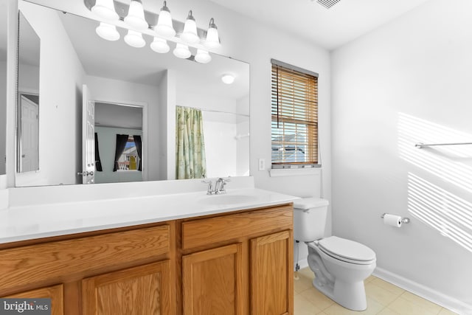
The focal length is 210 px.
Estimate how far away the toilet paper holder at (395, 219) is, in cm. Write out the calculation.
Edge pixels: (380, 216), (409, 222)
Physical span ≈ 25.4 cm
Apparent span = sqrt((409 - 380)^2 + (222 - 216)^2) = 30 px
Distance from the camera = focal length * physical span / apparent span = 210 * 25.4 / 30 = 177.8 cm
